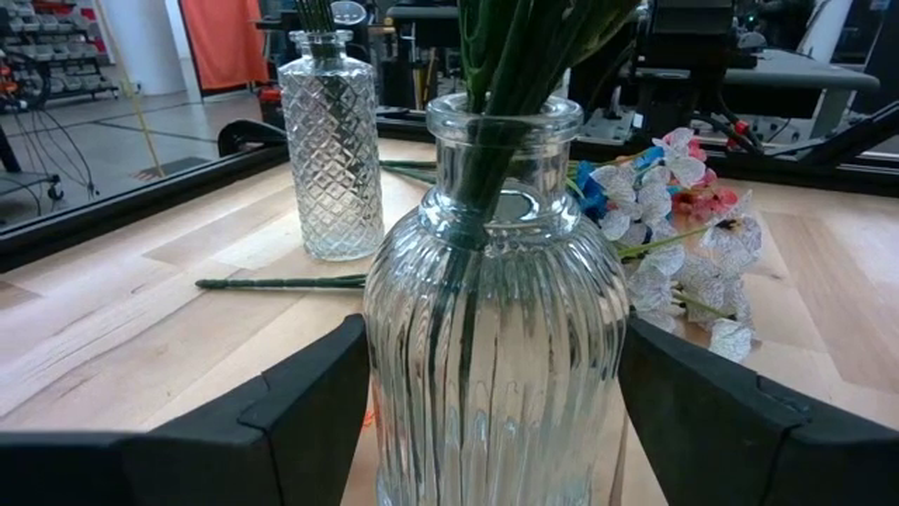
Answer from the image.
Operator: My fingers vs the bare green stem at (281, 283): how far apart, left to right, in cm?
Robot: Left: 11.0cm.
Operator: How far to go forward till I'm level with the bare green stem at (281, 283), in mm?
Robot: 145mm.
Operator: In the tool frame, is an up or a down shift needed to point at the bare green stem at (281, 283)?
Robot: Down.
